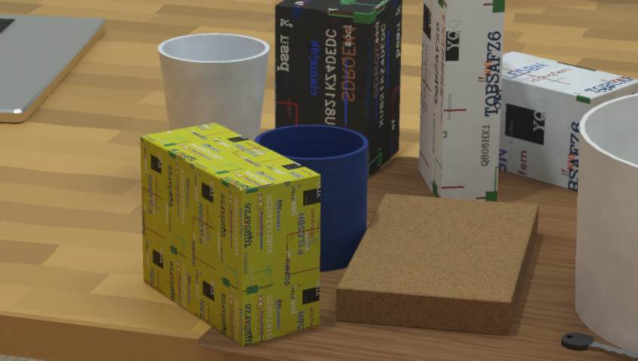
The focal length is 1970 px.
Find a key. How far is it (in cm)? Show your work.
Location: (590, 344)
Endpoints: (561, 338), (627, 350)
Span in pixels = √((627 - 561)² + (350 - 338)²) = 67 px
True span ≈ 4.0 cm
Depth = focal length × true span / span in pixels = 1970 × 4.0 / 67 = 117.6 cm
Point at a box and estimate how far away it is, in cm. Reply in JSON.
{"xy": [341, 69], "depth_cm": 142.9}
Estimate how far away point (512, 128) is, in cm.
145.5
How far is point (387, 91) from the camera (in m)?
1.47
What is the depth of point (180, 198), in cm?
119.2
